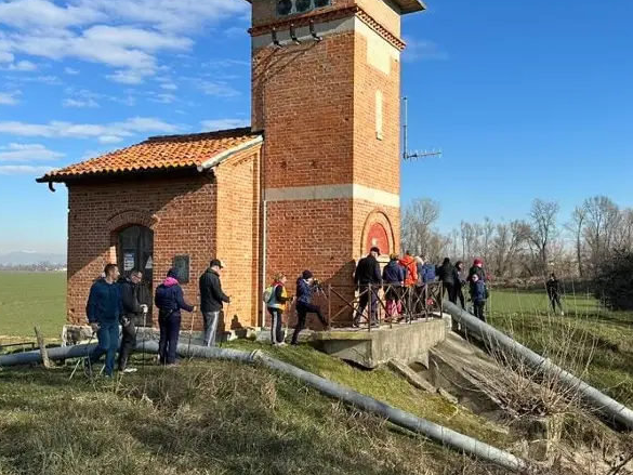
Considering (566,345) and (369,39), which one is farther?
(369,39)

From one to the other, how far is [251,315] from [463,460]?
693 centimetres

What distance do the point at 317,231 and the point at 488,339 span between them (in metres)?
4.68

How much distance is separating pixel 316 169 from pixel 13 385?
7.23 m

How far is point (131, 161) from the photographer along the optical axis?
13.5 metres

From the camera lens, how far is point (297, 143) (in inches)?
532

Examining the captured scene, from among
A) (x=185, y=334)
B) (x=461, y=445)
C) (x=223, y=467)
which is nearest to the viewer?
(x=223, y=467)

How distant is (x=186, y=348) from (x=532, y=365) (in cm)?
665

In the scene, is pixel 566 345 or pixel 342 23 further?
pixel 342 23

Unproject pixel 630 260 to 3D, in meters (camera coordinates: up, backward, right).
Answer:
(-1.00, -26.72, 13.74)

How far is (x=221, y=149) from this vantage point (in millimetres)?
13051

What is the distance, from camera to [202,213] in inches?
495

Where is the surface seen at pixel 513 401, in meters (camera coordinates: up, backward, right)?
(-2.88, -10.62, 3.44)

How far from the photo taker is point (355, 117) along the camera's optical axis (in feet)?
42.5

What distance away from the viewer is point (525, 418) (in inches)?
407

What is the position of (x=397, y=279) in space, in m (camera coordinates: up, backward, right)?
(-0.88, -12.68, 1.69)

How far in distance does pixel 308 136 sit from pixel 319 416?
685cm

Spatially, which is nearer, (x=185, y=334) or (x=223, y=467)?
(x=223, y=467)

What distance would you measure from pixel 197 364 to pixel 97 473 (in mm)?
4030

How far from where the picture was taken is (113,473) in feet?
17.7

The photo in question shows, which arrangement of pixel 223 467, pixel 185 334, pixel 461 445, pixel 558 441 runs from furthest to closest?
pixel 185 334, pixel 558 441, pixel 461 445, pixel 223 467

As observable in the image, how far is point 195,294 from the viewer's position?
496 inches

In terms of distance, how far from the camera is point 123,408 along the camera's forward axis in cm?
738
